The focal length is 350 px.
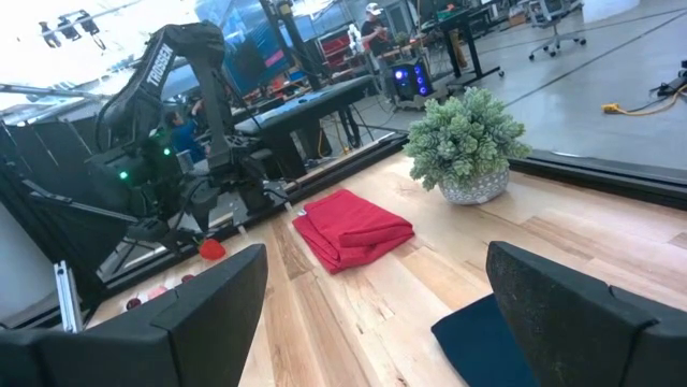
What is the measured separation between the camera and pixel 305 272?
0.490 m

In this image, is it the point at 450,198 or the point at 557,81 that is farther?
the point at 557,81

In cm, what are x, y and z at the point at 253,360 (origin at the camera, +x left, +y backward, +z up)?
(9.6, -36.8, -17.6)

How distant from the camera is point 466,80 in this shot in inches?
172.71

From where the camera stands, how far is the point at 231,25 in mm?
1196

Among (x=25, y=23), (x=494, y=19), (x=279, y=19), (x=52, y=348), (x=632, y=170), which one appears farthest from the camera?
(x=494, y=19)

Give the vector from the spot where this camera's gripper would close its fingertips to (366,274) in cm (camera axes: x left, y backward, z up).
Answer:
(-1.7, -31.9, -7.9)

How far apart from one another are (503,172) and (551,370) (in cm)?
39.6

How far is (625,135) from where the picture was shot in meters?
2.098

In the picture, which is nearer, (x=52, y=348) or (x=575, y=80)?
(x=52, y=348)

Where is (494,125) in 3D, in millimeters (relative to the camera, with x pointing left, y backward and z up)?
(-176, -408, 82)

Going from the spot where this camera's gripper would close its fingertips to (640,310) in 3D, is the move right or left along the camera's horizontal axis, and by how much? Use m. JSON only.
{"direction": "right", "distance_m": 0.043}

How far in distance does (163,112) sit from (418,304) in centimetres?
51.6

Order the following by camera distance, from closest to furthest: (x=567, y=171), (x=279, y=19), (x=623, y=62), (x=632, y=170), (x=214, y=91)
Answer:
(x=632, y=170), (x=567, y=171), (x=214, y=91), (x=279, y=19), (x=623, y=62)

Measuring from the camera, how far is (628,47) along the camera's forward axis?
3539mm

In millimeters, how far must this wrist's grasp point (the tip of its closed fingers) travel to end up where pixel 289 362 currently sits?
287

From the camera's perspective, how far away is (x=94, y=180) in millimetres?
511

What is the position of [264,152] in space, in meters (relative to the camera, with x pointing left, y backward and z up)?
(0.260, -1.138, 0.140)

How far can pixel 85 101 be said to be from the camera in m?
4.082

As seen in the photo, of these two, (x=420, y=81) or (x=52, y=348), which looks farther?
(x=420, y=81)

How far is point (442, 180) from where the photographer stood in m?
0.431

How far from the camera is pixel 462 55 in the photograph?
431.5 cm

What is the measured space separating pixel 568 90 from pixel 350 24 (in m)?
2.404

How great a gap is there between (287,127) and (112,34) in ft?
13.893

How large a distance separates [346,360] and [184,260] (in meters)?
0.521

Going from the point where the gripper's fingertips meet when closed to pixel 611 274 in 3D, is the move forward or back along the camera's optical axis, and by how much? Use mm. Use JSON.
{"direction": "forward", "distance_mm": 182}

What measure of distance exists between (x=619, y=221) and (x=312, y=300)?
338 mm
